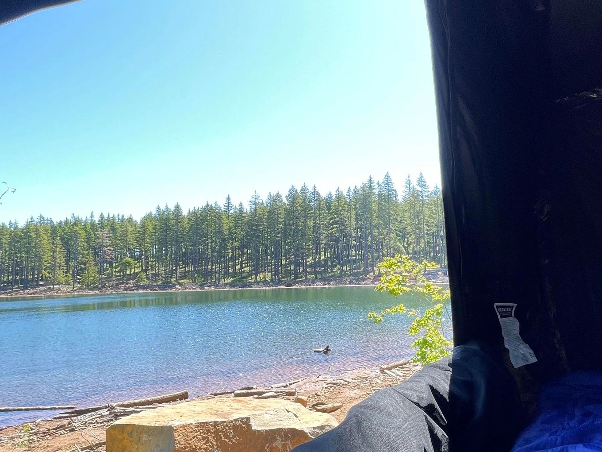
The camera is separated from the rock near (203, 442) by 307 centimeters.
As far as I can tell, the green leafy branch near (429, 297) is 402 centimeters from the camera.
Between point (198, 433) and point (600, 316), the one closer to the camera is point (600, 316).
The green leafy branch near (429, 297) and the rock near (203, 442) sit about 191 centimeters from each other.
The image puts point (463, 13) at a depth of 168 centimeters.
